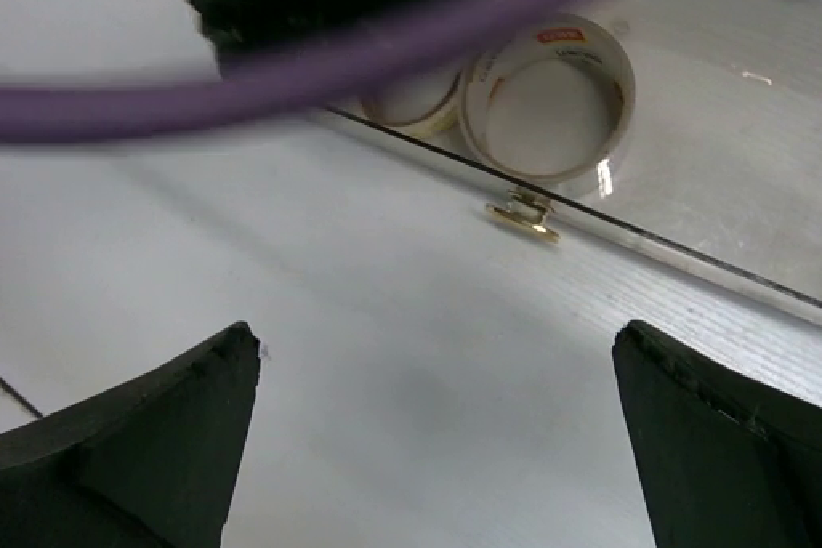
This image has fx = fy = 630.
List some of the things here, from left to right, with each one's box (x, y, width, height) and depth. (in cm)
clear tape roll: [361, 71, 102, 68], 36.1 cm
clear tape roll: [458, 14, 178, 183], 35.0 cm

